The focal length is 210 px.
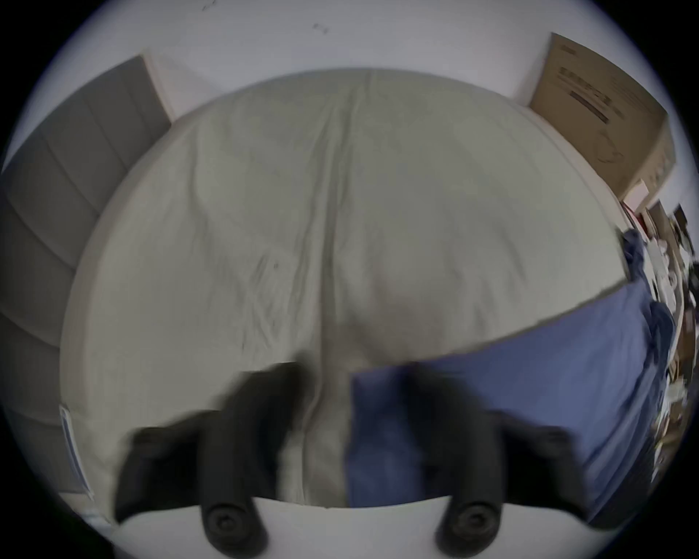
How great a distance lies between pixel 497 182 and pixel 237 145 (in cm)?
30.3

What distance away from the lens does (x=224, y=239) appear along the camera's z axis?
0.445 ft

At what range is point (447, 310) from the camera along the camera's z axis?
10.8cm

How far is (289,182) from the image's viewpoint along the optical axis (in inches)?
6.17

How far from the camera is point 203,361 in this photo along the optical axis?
0.100 m

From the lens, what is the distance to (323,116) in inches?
8.65

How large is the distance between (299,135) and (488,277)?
0.776 feet

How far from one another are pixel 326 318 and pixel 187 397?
10.7 centimetres

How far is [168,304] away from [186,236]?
6.2 cm

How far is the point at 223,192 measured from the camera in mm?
160

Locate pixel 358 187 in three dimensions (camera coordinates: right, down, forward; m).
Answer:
(0.007, -0.072, 0.149)

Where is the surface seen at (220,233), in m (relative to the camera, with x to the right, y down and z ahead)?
(-0.100, -0.036, 0.138)

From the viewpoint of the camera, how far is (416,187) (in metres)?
0.148

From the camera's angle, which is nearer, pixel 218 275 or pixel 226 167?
pixel 218 275

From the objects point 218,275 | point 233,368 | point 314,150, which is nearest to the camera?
point 233,368

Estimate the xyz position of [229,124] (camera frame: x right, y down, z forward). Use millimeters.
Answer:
(-209, -272, 252)

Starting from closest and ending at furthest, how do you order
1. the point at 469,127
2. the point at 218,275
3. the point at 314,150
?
the point at 218,275 < the point at 314,150 < the point at 469,127

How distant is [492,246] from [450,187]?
0.061m

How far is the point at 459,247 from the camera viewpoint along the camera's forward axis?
0.124 metres

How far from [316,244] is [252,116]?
0.321 metres

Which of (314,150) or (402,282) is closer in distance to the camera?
(402,282)

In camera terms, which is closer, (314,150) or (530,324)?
(530,324)

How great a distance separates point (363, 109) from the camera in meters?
0.228
